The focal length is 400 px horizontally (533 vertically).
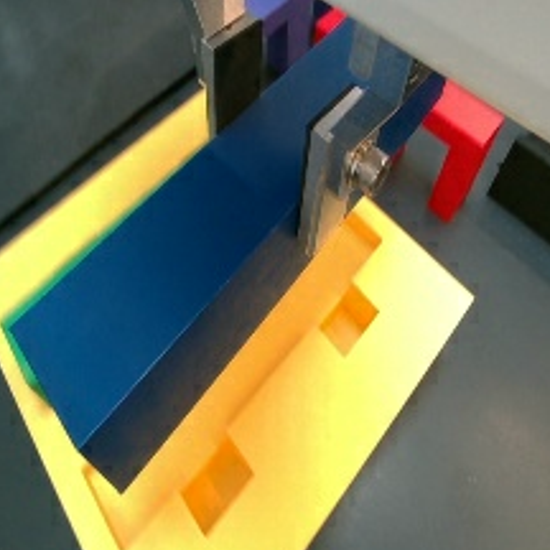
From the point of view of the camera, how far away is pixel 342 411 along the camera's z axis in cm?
21.9

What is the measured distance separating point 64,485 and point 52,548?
0.059 meters

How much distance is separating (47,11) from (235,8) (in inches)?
11.47

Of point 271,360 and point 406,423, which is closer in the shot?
point 271,360

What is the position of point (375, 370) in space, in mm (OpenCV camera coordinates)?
(56, 40, 229)

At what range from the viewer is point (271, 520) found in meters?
0.196

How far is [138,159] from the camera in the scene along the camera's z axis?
11.44 inches

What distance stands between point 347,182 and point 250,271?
1.37 inches

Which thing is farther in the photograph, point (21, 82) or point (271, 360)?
point (21, 82)

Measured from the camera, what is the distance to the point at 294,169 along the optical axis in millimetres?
133

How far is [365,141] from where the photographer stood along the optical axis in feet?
0.349

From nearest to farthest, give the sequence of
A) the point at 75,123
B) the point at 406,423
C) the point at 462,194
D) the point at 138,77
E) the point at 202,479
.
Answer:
the point at 202,479 → the point at 406,423 → the point at 462,194 → the point at 75,123 → the point at 138,77

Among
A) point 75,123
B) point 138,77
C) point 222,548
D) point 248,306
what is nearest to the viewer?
point 248,306

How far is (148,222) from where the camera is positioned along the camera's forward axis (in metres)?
0.121

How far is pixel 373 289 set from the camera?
0.250 meters

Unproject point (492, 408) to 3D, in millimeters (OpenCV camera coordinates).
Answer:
(145, 67, 277)

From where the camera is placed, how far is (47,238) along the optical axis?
0.260 meters

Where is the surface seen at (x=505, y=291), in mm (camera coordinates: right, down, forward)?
(175, 9, 314)

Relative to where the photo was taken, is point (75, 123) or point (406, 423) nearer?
point (406, 423)

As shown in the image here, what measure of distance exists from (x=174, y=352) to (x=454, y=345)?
245 millimetres

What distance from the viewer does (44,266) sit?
251mm

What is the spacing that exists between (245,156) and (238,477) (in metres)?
0.148

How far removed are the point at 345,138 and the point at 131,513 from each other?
181 mm
